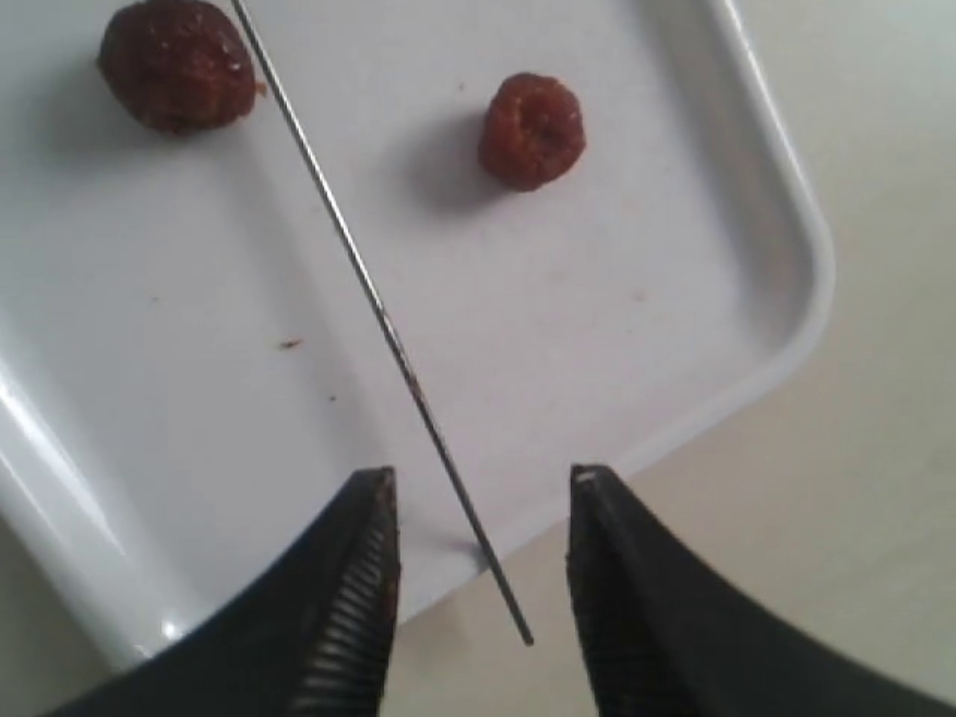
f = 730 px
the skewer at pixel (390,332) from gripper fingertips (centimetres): 7
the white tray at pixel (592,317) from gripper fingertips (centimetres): 8
